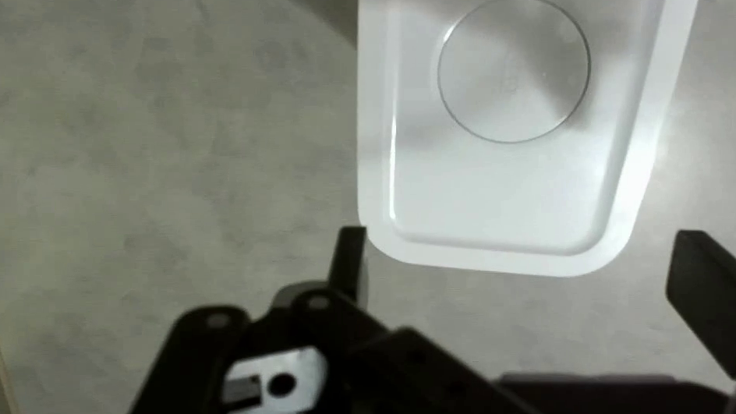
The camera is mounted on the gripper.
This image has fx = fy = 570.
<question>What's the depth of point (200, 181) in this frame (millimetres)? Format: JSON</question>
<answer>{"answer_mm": 431}</answer>
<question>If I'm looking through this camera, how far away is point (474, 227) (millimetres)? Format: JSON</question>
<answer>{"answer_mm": 225}</answer>
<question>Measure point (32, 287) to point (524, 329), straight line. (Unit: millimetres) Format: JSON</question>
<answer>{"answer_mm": 409}</answer>
